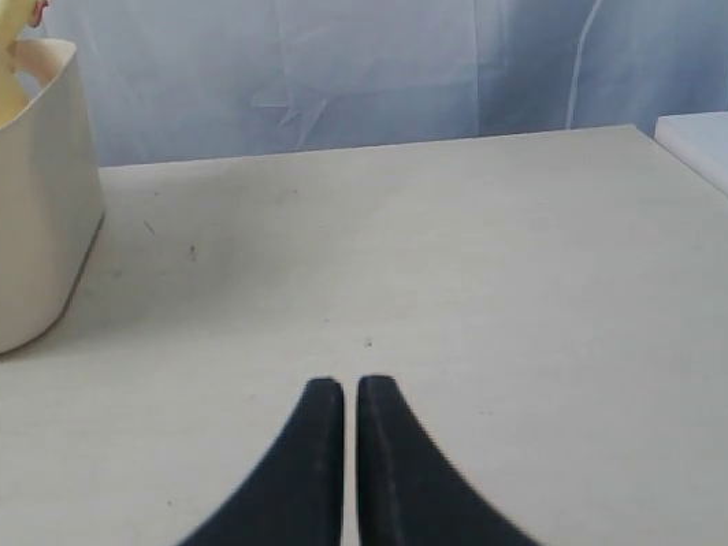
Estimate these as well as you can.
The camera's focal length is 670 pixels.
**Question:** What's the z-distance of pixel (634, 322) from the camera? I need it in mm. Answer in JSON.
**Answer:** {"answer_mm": 432}

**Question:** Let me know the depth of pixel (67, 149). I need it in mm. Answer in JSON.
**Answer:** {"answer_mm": 465}

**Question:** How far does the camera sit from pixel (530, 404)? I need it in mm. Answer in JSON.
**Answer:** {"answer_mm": 378}

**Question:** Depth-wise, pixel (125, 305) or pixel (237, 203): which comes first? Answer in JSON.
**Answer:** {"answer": "pixel (125, 305)"}

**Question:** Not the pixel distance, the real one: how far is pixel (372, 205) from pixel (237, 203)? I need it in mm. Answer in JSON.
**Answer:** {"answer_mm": 121}

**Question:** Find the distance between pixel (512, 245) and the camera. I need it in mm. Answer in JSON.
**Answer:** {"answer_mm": 514}

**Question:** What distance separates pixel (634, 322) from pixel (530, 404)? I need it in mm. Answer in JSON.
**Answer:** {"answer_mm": 104}

